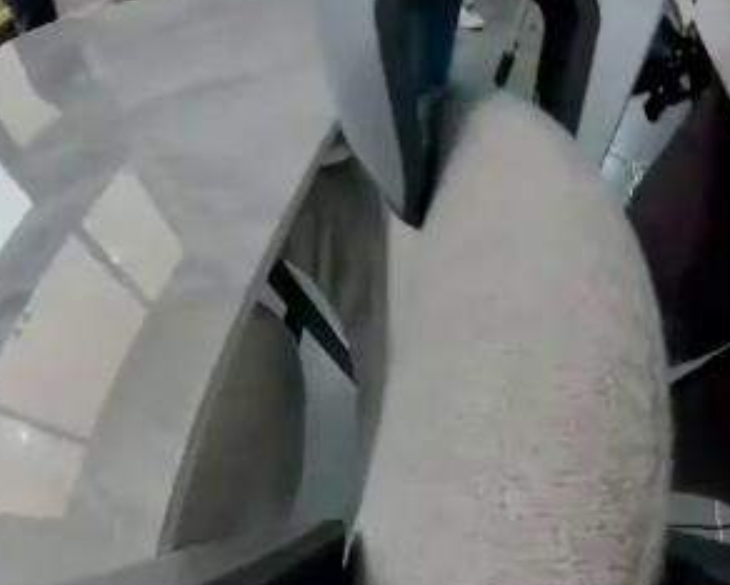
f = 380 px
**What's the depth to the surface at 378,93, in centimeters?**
11.2 cm

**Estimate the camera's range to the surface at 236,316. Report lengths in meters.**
0.140 m

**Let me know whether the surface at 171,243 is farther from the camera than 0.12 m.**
Yes

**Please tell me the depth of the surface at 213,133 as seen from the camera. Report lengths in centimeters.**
20.6 cm

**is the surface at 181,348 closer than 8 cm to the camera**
No

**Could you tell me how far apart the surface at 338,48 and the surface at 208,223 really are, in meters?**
0.093 m

